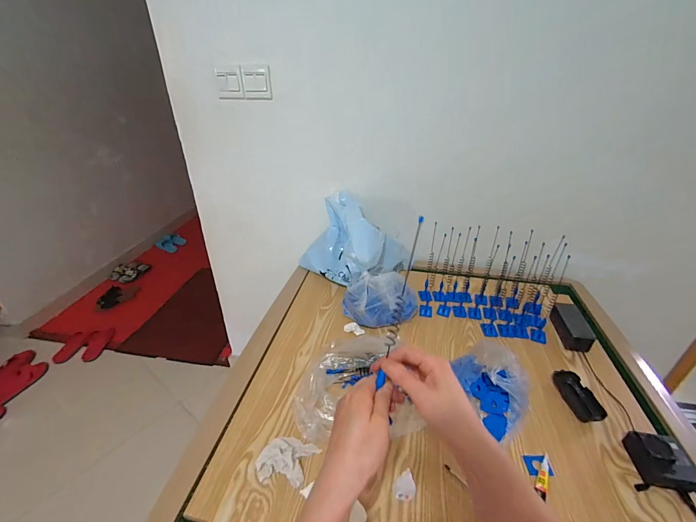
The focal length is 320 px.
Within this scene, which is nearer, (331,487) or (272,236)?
(331,487)

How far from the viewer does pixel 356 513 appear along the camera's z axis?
0.495 m

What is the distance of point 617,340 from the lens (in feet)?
2.754

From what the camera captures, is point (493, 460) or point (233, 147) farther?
point (233, 147)

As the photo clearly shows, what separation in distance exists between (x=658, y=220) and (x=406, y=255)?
1.025 m

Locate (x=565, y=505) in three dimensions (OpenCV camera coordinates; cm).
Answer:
(34.9, 39.2, 51.7)

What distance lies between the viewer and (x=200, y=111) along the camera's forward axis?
1.071 m

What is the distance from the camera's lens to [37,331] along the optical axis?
1981 mm

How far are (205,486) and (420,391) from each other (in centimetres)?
43.9

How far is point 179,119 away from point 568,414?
4.480 feet

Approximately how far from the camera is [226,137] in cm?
112.2

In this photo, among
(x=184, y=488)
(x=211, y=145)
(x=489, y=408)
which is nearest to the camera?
(x=184, y=488)

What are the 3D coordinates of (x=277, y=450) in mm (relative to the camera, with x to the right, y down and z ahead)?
(-120, 322, 548)

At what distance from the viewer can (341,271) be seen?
997 mm

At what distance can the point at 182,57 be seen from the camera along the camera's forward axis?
0.988 metres

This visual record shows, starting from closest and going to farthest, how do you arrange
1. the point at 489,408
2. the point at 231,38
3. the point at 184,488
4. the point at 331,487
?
the point at 331,487 → the point at 184,488 → the point at 489,408 → the point at 231,38

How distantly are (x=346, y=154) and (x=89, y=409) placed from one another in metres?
1.872

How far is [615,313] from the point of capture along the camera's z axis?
1.477 metres

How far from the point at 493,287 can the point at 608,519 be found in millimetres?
517

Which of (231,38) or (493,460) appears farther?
(231,38)

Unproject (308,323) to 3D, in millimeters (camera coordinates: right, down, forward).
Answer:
(-108, 168, 874)

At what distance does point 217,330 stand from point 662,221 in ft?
7.655

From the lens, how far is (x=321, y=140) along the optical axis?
110.2 cm
